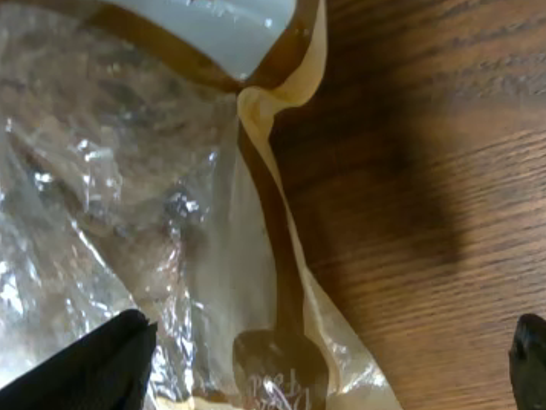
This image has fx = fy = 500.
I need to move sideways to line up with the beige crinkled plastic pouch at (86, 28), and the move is 48 mm to the left.
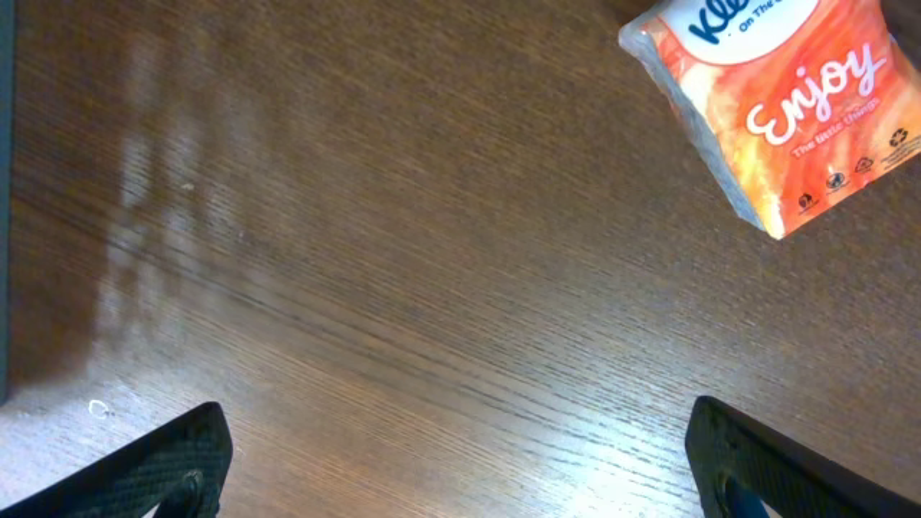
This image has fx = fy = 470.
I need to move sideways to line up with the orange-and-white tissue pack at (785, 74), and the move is 81 mm to the right.
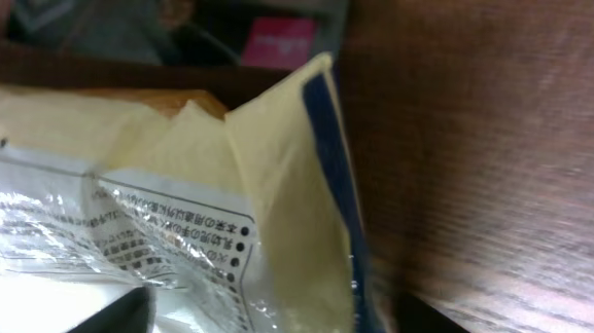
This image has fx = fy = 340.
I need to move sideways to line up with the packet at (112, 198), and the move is 37 mm to the left.
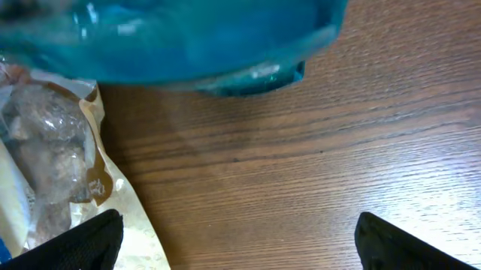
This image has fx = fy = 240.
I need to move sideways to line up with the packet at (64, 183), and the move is 123 mm to the left.
